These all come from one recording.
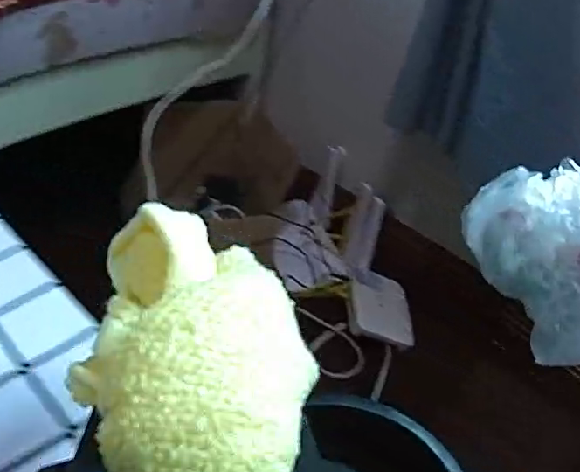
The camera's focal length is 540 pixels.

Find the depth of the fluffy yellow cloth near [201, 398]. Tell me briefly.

87mm, roughly.

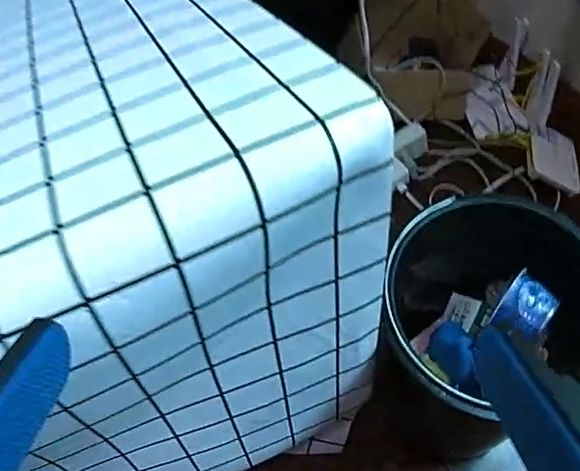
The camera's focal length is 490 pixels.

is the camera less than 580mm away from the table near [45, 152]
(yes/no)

Yes.

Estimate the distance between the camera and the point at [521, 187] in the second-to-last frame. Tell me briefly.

Estimated at 185mm.

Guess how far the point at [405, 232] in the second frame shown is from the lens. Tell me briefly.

Somewhere near 440mm.

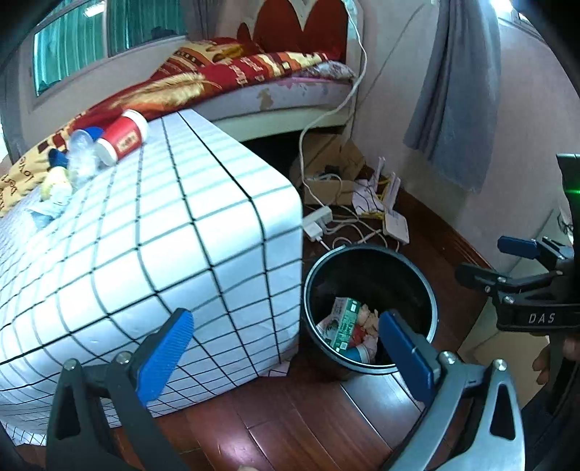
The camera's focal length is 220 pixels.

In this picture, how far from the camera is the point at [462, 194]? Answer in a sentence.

That's 594mm.

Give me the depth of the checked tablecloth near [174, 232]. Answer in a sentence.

It's 144mm away.

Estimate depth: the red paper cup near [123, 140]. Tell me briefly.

Roughly 239mm.

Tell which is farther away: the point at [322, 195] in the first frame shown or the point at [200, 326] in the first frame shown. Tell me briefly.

Probably the point at [322, 195] in the first frame shown.

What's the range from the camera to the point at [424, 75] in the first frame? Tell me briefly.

Estimated at 688mm.

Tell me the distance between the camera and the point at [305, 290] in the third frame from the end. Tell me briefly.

Maybe 886mm.

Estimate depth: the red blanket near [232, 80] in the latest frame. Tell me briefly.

Looks like 516mm.

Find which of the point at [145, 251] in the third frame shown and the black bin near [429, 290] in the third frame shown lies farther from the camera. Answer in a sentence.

I'd go with the black bin near [429, 290] in the third frame shown.

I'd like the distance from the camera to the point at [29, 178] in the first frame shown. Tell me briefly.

1064mm from the camera.

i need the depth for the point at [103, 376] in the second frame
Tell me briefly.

Approximately 240mm.

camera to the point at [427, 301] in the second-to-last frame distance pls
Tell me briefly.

Around 565mm.

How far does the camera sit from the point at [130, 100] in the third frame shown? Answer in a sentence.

That's 406mm.

